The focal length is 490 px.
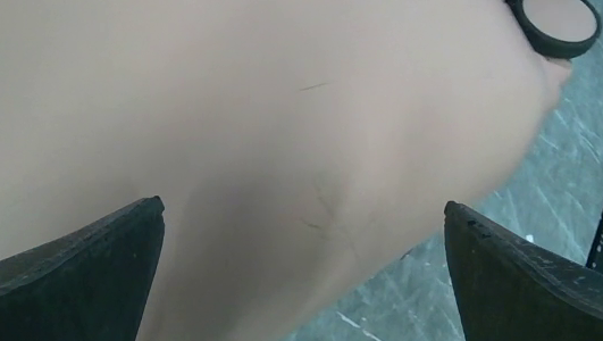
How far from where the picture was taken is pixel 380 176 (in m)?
0.210

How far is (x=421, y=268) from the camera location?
455 mm

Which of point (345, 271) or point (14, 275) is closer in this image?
point (14, 275)

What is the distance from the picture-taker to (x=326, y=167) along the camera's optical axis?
0.202 meters

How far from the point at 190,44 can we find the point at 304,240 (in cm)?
9.1

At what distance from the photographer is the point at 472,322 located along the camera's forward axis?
122 millimetres

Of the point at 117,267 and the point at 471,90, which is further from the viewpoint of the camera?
the point at 471,90

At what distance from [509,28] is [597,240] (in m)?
0.378

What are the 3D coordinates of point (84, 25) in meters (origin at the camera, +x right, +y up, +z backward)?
(-0.082, 0.055, -0.187)

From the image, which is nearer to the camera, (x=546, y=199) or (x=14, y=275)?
(x=14, y=275)

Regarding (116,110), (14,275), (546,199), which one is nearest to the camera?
(14,275)

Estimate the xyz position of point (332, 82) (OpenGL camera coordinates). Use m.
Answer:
(0.013, 0.038, -0.210)

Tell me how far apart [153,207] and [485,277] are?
9.3cm

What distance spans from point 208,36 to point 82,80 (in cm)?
5.1

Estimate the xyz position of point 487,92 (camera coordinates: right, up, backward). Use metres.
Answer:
(0.091, 0.038, -0.234)

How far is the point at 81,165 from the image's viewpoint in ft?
0.582

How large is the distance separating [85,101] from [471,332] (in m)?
0.151

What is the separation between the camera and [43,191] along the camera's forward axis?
0.566ft

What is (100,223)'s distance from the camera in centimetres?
12.1

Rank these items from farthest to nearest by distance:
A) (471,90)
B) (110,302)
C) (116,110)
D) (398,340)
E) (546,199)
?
(546,199)
(398,340)
(471,90)
(116,110)
(110,302)

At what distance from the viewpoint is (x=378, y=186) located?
0.209 meters

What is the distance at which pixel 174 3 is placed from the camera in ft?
0.654

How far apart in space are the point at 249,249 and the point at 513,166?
14.6 cm
